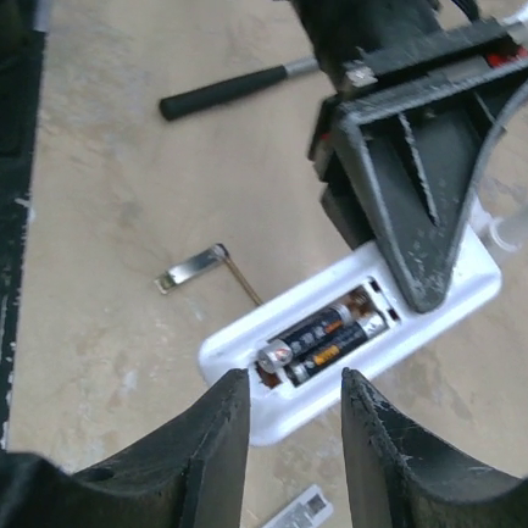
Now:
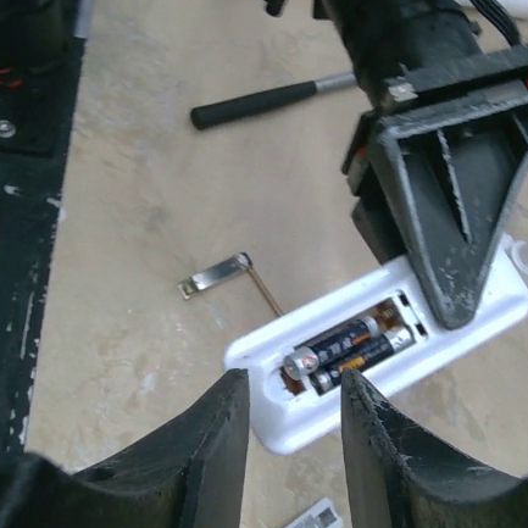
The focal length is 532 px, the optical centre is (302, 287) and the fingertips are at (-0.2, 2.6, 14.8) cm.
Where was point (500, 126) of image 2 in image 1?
[462, 105]
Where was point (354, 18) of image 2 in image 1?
out of view
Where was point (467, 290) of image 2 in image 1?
[437, 273]
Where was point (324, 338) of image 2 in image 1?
[296, 329]
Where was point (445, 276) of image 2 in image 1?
[414, 260]
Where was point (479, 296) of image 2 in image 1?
[449, 278]
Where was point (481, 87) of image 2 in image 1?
[441, 65]
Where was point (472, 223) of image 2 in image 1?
[439, 205]
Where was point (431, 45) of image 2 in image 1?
[389, 24]
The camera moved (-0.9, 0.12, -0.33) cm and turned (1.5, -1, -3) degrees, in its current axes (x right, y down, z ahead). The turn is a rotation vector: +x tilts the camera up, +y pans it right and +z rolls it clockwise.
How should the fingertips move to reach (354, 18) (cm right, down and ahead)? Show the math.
Match in image 1: out of view, so can't triangulate
Estimated depth ≈ 25.1 cm
Right of the camera = (x - centre x) * depth / focal length = (354 - 302) * 25.1 / 532 = 2.5 cm
Down from the camera = (y - centre y) * depth / focal length = (18 - 287) * 25.1 / 532 = -12.7 cm
Offset = (right, down, depth) - fingertips = (2.5, -12.7, 25.1) - (-0.2, 2.6, 14.8) = (2.7, -15.3, 10.3) cm
Between the fingers? no
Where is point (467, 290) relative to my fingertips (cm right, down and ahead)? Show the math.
Match in image 1: (437, 273)
Lens distortion: small
With the camera's turn undone = (437, 273) rotated by (-1.5, 1, 3) degrees = (447, 294)
Parallax in x = 447 - 467 = -20 px
Pixels from centre = 447 - 302 = 145 px
Depth = (focal length * move right - pixels from centre * move ahead) / parallax = (532 * (-0.9) - 145 * (-0.33)) / (-20) = (-478.8 - (-47.85)) / (-20) = -430.95 / (-20) = 21.5 cm
Right of the camera = (x - centre x) * depth / focal length = (467 - 302) * 21.5 / 532 = 6.7 cm
Down from the camera = (y - centre y) * depth / focal length = (290 - 287) * 21.5 / 532 = 0.1 cm
Offset = (right, down, depth) - fingertips = (6.7, 0.1, 21.5) - (-0.2, 2.6, 14.8) = (6.9, -2.5, 6.7) cm
Between the fingers? no
